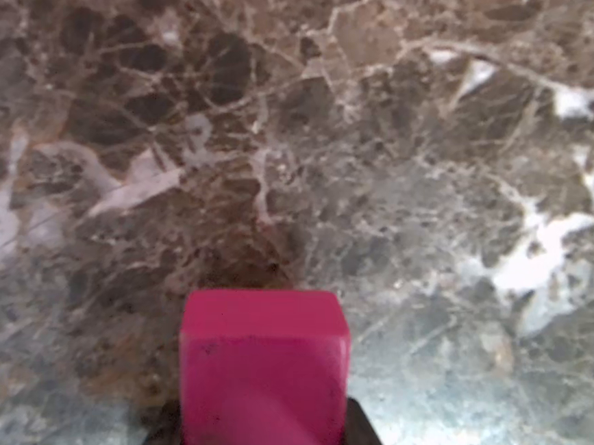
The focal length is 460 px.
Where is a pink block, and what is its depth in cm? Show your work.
Location: (264, 341)
Endpoints: (183, 438), (340, 438)
Size in pixels = 340 - 183 = 157 px
True size ~ 2.7 cm
Depth = focal length * true size / size in pixels = 460 * 2.7 / 157 = 7.9 cm
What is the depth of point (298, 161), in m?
0.098
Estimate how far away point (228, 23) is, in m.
0.094
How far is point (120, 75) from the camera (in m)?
0.093
